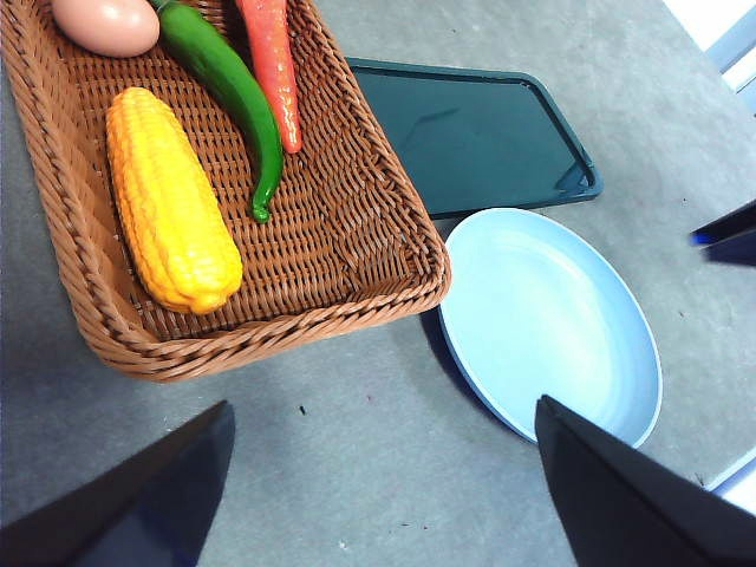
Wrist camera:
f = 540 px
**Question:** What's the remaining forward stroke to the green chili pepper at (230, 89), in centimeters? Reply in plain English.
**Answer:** It's 26.8 cm.

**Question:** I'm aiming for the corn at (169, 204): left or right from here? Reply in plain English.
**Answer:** Left, that's it.

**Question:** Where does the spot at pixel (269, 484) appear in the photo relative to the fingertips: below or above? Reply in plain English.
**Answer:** In the photo, the spot at pixel (269, 484) is below the fingertips.

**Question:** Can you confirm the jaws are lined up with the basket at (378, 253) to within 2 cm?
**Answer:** no

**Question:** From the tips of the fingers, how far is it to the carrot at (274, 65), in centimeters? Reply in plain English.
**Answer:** roughly 30.8 cm

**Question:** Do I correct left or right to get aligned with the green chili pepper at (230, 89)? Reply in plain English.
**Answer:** Left.

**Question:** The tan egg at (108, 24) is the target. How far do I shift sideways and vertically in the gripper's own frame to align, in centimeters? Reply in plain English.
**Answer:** In the gripper's frame, pointing the fingers straight at the tan egg at (108, 24) calls for a shift of 16.8 cm to the left and 10.4 cm up.

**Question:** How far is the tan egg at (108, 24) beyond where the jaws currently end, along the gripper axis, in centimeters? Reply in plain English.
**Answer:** Something like 25.2 cm.

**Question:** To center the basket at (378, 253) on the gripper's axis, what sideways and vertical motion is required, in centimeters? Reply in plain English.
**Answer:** Aligning the claw with the basket at (378, 253) in the tool frame takes 0.6 cm to the left and 3.0 cm down.

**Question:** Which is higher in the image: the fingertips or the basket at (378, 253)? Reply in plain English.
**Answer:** In the image, the basket at (378, 253) appears higher than the fingertips.

